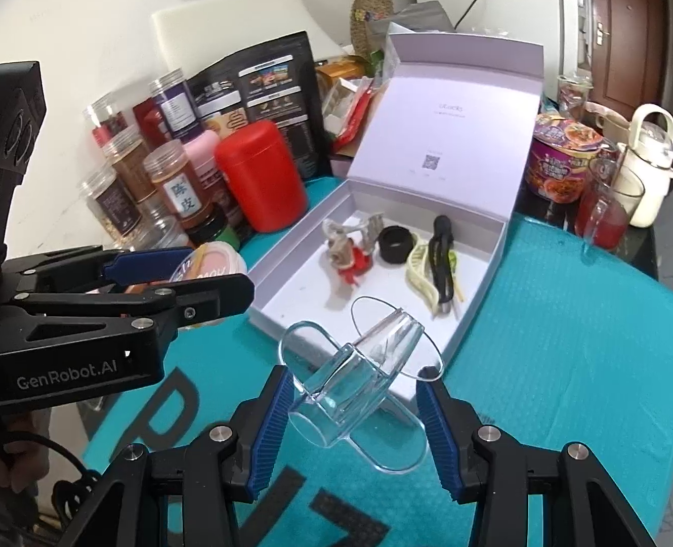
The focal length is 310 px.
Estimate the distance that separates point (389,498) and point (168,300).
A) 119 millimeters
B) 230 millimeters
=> B
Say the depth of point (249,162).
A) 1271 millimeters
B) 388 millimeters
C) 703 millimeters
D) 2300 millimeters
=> B
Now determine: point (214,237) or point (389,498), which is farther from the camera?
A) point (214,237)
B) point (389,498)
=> A
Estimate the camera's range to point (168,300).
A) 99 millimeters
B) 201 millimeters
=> A
